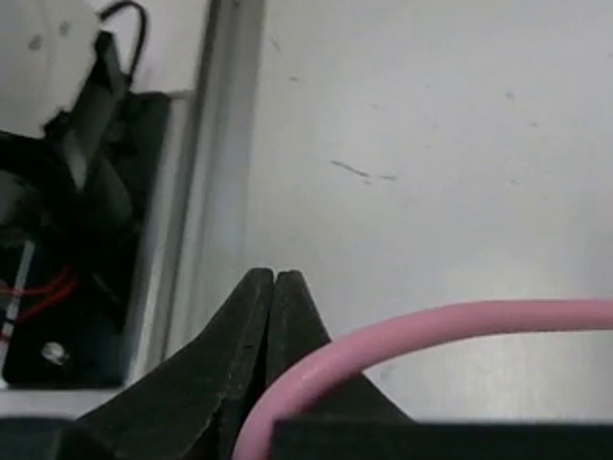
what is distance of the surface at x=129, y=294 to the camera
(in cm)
Close to 43.0cm.
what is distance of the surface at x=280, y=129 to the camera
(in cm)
Close to 48.0cm.
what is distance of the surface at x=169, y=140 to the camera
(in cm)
Close to 48.7cm.
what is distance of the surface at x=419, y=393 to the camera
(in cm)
Close to 38.2cm.
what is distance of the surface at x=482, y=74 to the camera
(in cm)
Close to 47.3cm.
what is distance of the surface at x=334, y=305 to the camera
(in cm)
Close to 41.4cm.
